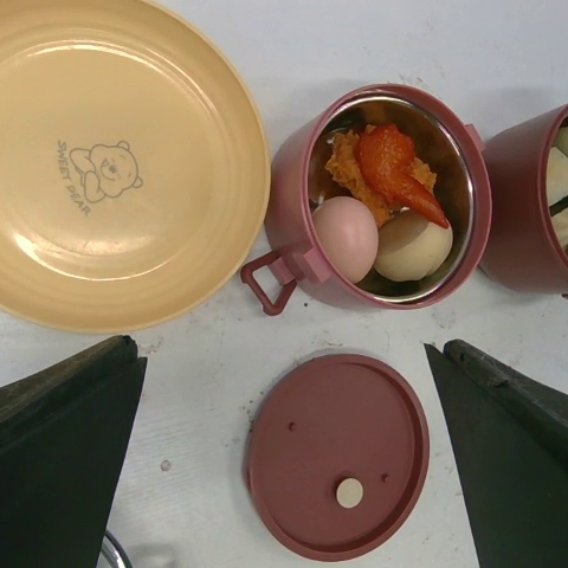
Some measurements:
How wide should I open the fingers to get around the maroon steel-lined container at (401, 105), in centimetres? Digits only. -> 15.4
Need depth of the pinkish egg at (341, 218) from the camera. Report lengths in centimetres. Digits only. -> 33.4
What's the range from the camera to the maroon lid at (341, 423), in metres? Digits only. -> 0.374
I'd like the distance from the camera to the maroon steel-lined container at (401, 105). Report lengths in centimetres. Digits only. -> 34.3
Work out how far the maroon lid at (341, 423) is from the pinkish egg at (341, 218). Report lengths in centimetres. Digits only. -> 14.9
